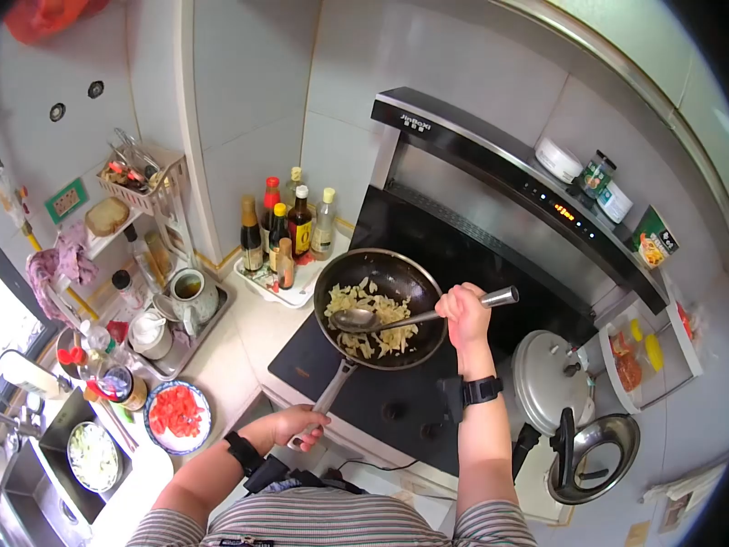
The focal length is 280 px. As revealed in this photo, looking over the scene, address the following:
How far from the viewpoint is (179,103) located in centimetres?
36.2

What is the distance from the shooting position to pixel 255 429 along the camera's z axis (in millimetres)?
361

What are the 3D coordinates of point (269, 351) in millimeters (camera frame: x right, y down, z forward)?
(-238, 197, 662)

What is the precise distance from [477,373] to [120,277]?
87.5 cm

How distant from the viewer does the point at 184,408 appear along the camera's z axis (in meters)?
0.493

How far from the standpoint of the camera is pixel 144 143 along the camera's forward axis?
46.0cm

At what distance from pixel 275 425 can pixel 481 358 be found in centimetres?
32.6

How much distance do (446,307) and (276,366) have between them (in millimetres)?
450

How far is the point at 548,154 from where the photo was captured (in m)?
0.426

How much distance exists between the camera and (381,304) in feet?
2.447

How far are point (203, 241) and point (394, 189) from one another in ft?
1.777

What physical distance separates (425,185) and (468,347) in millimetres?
2093

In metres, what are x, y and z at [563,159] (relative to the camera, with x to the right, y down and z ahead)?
(0.396, -0.223, 0.413)

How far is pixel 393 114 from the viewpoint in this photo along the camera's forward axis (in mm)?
476

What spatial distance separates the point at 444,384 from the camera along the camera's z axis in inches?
13.98

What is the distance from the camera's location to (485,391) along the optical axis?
350 millimetres

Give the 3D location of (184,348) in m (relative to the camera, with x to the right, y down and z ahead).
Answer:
(-0.464, 0.195, 0.601)
